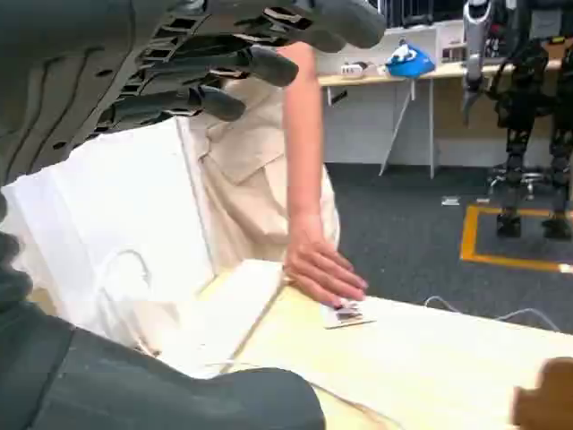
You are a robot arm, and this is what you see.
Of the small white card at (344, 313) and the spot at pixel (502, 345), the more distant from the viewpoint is the small white card at (344, 313).
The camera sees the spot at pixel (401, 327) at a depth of 14.9 inches.
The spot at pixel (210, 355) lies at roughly 13.8 inches from the camera.
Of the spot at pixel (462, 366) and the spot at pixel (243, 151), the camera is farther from the spot at pixel (243, 151).
